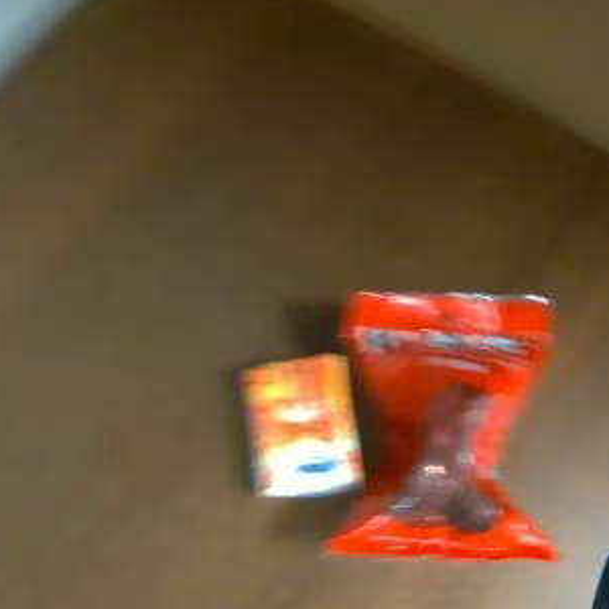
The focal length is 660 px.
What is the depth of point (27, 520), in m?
0.39
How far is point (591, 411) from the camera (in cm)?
38.4
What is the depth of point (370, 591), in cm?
36.1
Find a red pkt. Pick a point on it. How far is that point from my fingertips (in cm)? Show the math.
Where the fingertips would meet: at (275, 583), depth: about 9.5 cm
Red pkt: at (447, 350), depth: about 34.8 cm
Forward = object depth - fingertip depth = 34.8 - 9.5 = 25.3 cm
Right of the fingertips: about 9.1 cm
Down from the fingertips: about -3.0 cm
Total distance = sqrt(forward^2 + right^2 + down^2) = sqrt(25.3^2 + 9.1^2 + (-3.0)^2) = 27.1 cm
